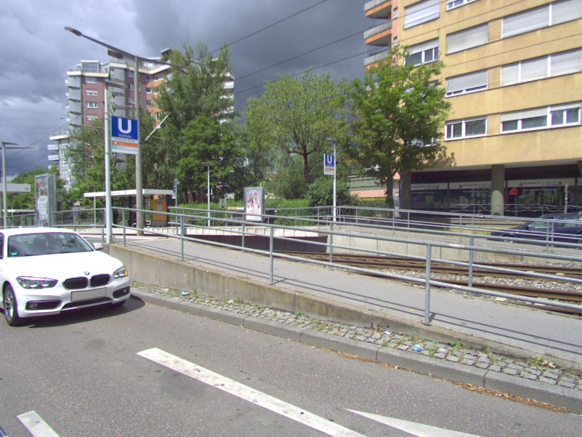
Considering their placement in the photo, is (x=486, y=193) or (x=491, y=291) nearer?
(x=491, y=291)

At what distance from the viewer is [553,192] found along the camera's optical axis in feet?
84.3

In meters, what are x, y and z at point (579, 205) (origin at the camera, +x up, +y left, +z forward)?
(0.78, -18.06, 24.79)

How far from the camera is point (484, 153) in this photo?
24.1m

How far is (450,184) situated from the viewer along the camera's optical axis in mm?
28796

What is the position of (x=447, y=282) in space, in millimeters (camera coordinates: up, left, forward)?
(-1362, -3414, 8501)

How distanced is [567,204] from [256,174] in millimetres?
43613

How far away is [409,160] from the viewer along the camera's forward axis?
2460 cm

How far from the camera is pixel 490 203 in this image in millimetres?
27730

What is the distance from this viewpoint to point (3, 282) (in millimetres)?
5548

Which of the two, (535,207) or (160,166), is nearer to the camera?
(535,207)

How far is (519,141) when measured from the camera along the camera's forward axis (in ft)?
75.1

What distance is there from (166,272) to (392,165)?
717 inches

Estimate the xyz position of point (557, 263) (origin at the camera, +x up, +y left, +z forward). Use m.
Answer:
(-1.25, -7.61, 11.28)

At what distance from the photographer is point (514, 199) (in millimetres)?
27187

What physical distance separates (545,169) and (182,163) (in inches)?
1470

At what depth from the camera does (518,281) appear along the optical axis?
28.6 feet

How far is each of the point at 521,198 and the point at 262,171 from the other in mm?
41545

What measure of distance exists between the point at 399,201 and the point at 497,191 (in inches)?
307

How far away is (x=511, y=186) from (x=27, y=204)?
8150 centimetres

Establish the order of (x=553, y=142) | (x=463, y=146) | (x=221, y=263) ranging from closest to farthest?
(x=221, y=263)
(x=553, y=142)
(x=463, y=146)

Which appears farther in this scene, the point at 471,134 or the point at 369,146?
the point at 471,134

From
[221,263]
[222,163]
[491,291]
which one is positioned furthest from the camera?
[222,163]
